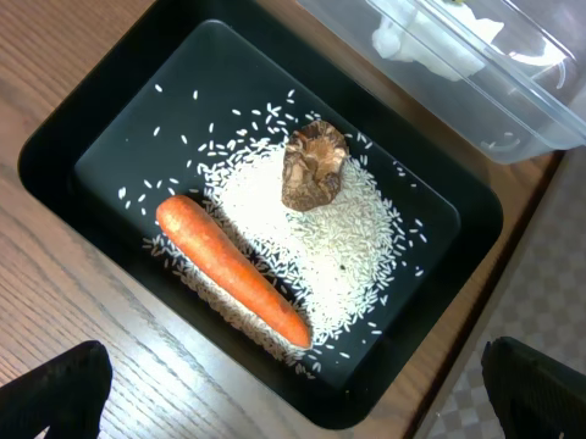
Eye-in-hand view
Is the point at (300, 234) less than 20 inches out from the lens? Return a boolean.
True
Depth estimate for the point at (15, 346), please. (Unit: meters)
About 0.273 meters.
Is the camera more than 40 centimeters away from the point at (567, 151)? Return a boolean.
False
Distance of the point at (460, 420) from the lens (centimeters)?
About 27.9 centimeters.
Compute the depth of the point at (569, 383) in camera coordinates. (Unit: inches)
About 2.7 inches.
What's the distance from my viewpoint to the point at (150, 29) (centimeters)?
About 26.7 centimeters.
